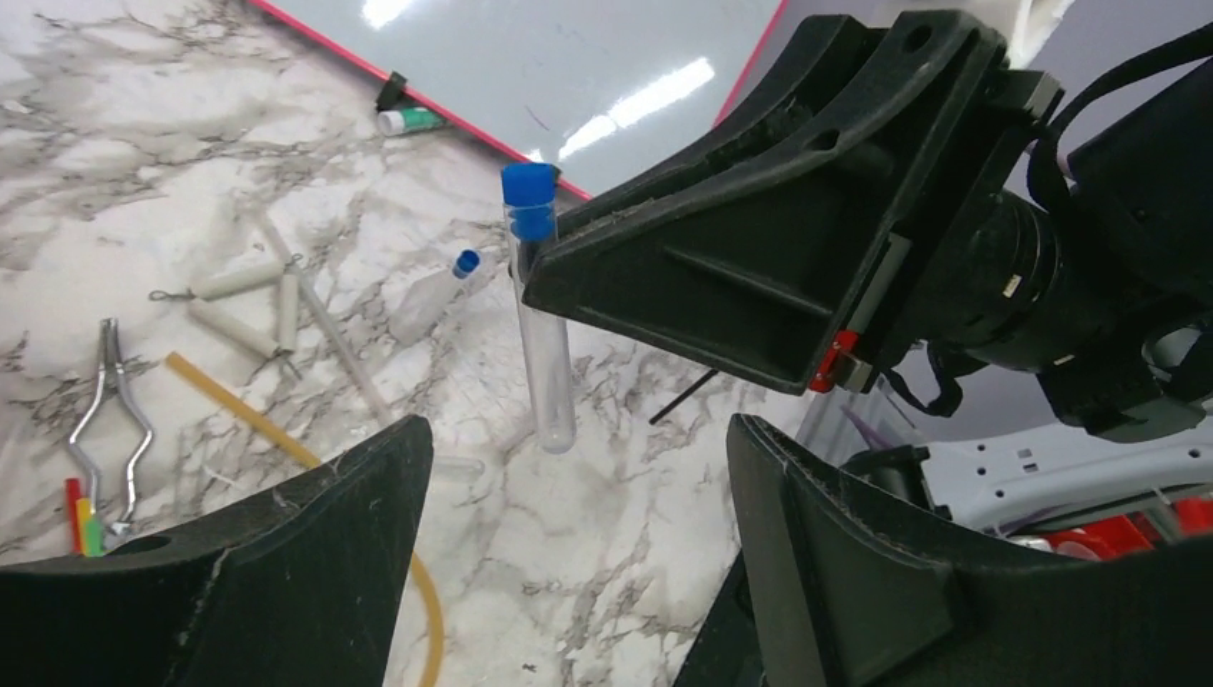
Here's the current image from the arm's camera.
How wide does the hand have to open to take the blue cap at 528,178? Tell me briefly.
Roughly 0.012m.

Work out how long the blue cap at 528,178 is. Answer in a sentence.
My estimate is 0.018m.

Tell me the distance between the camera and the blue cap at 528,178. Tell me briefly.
Approximately 0.147m.

